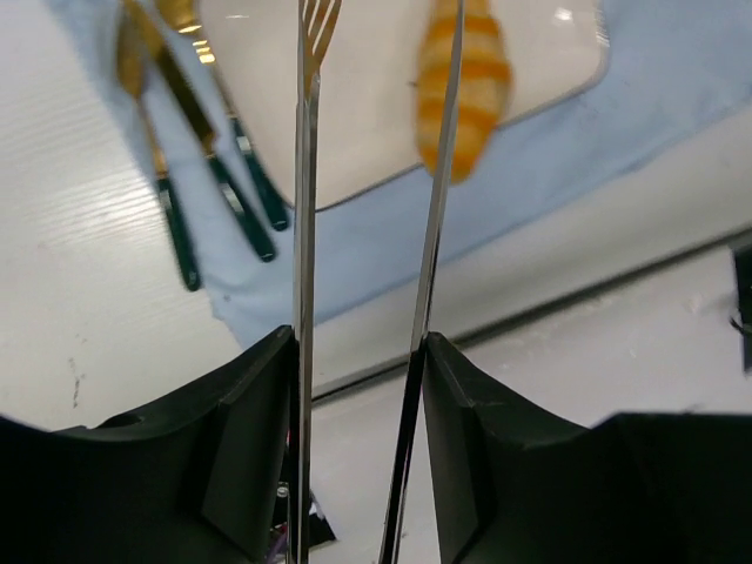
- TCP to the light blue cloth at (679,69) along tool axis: 273 mm
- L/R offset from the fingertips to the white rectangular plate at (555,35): 129 mm right
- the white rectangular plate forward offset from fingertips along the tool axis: 257 mm
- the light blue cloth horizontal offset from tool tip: 238 mm right
